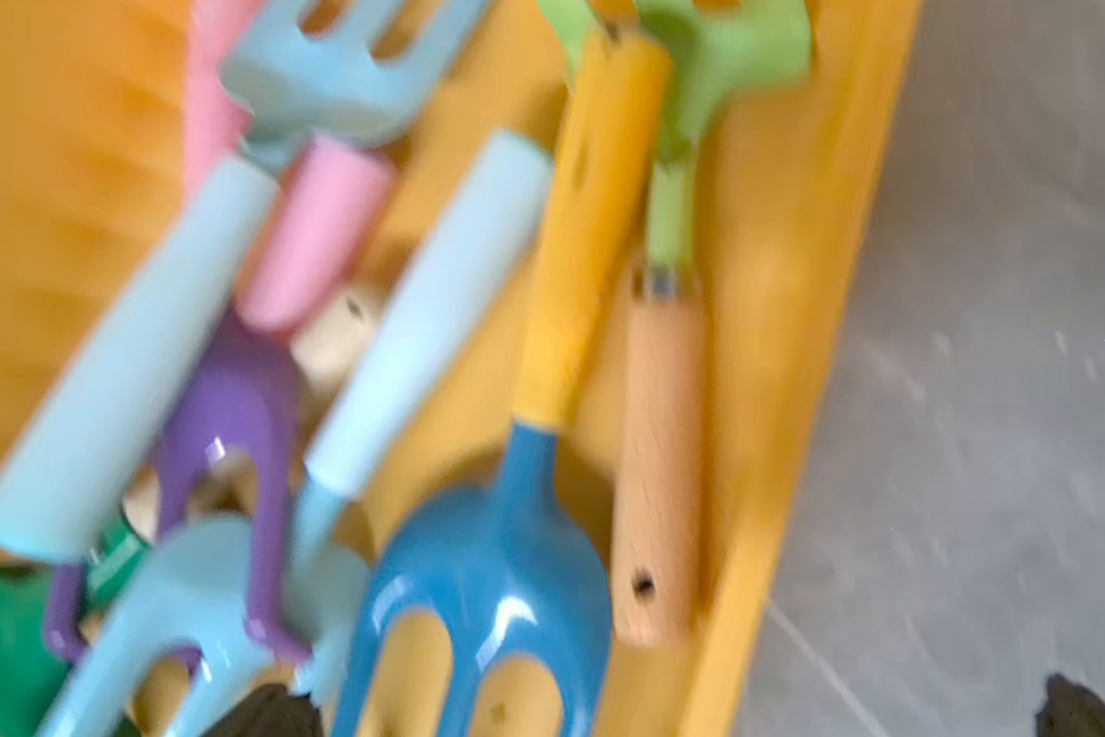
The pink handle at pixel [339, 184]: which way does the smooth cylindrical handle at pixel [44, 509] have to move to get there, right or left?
right
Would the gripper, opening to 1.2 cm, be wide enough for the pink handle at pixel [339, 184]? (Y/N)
N
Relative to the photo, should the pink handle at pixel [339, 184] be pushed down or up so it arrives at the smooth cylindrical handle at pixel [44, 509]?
down
